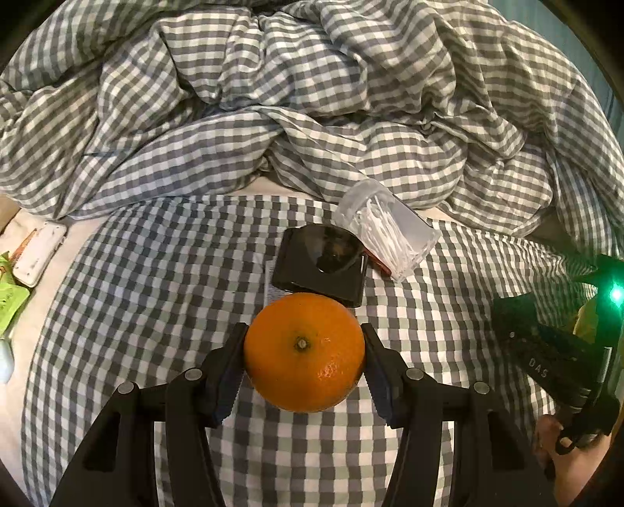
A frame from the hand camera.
Say the depth of the surface at <197, 231>. Reply in plain English. -> Roughly 23.0 cm.
the depth at the surface at <105, 329>? Reply in plain English. -> That's 15.2 cm.
What is the distance between the camera and the surface at <269, 89>? Reply in plain English. -> Around 20.9 cm.
The surface at <174, 398> from the surface at <380, 440>, distance? Reply in plain English. -> That's roughly 13.9 cm.
Can you tell how far the surface at <174, 398> is from the camera? Reply in plain English. -> 6.1 cm.
What distance separates the surface at <247, 110> from the camera? Reply in plain English. -> Roughly 21.8 cm from the viewpoint.
Estimate the real-world distance between the surface at <105, 329> and the surface at <269, 89>. Reply in plain English. -> About 28.8 cm apart.
From where this photo was taken, how far away is the surface at <380, 440>? Reply in plain English. -> Around 12.8 cm.
